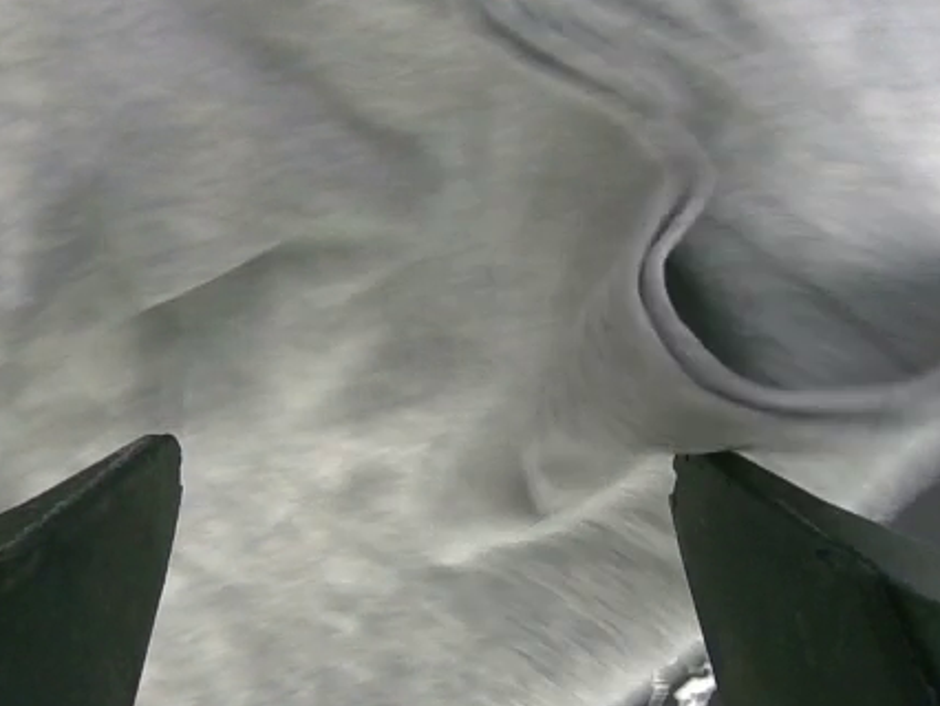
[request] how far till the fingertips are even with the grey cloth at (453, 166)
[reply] Approx. 0.039 meters.
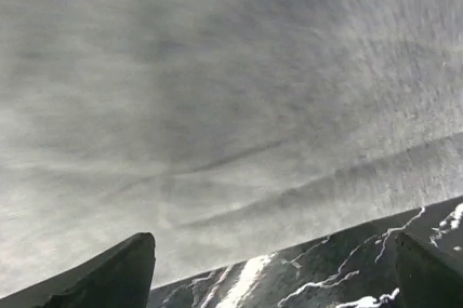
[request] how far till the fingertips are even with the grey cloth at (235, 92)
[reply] Approx. 0.027 meters.
